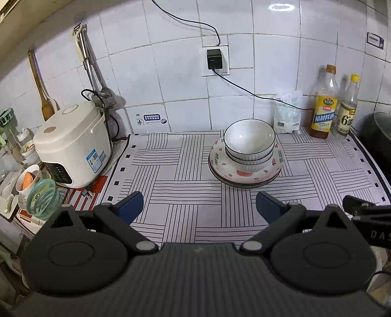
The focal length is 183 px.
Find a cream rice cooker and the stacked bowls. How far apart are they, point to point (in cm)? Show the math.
Cream rice cooker: pixel (73, 144), depth ≈ 40.1 cm
Stacked bowls: pixel (249, 144), depth ≈ 42.7 cm
Gap in the image plane ≈ 45.2 cm
Depth gap = 42.7 - 40.1 = 2.6 cm
Distance = √(gap in the image plane² + depth gap²) = √(45.2² + 2.6²) = 45.3 cm
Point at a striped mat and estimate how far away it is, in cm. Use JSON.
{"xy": [170, 171], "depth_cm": 51.1}
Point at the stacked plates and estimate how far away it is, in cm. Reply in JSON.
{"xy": [244, 172], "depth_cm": 44.5}
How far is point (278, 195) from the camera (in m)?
0.400
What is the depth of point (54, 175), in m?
0.427
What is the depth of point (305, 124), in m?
0.591
